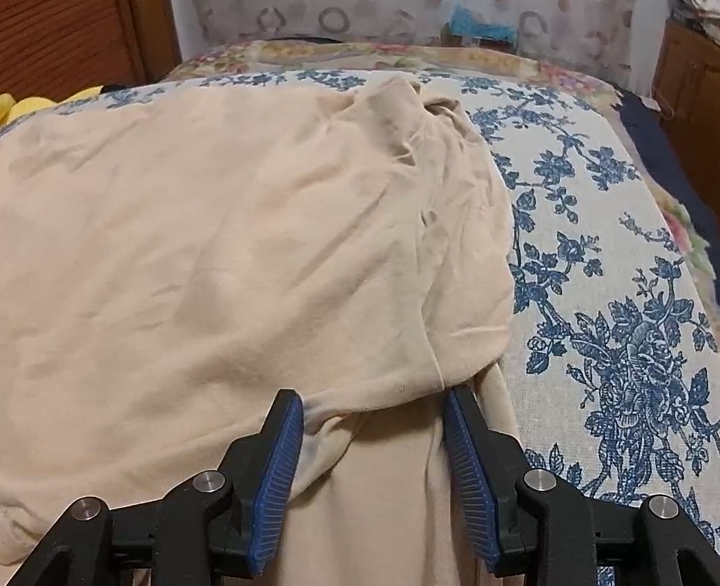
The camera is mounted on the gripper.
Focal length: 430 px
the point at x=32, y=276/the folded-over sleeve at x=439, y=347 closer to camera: The folded-over sleeve at x=439, y=347.
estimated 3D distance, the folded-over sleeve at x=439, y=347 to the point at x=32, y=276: 0.21 m.
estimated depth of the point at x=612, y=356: 0.14 m.
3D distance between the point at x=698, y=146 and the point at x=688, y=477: 1.74 m.
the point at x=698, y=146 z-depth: 1.19 m.
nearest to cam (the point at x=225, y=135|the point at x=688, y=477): The point at x=688, y=477.
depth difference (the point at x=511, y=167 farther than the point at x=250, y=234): 0.06 m.
